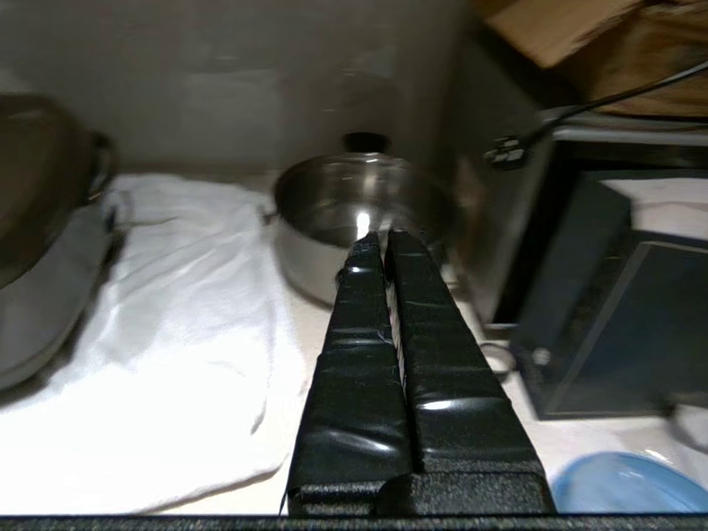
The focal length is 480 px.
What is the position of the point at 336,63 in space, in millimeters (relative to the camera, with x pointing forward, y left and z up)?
(710, 26, 301)

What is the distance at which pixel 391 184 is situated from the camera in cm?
73.0

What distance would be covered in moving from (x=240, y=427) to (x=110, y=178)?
0.34m

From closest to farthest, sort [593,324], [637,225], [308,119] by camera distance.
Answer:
[637,225]
[593,324]
[308,119]

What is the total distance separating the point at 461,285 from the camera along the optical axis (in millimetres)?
665

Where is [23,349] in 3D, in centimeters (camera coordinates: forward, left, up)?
(43.7, 30.6, -7.7)

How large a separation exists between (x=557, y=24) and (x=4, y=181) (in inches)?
21.21

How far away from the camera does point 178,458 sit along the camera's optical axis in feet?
1.48

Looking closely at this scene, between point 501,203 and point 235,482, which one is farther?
point 501,203

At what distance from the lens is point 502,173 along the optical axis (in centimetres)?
54.9

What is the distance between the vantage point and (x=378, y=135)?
77.5 centimetres

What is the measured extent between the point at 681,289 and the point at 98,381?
57.4 cm

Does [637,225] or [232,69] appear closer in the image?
[637,225]

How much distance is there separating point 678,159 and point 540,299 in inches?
7.36

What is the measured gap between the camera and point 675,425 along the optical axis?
52.6 centimetres

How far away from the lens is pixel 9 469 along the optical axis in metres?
0.43

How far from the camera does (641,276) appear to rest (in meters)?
0.41

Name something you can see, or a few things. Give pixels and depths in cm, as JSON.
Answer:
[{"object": "shiny steel pan", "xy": [338, 206], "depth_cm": 73.1}, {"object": "dark box", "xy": [658, 324], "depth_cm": 44.2}, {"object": "boxy silver appliance", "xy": [496, 222], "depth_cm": 56.7}]
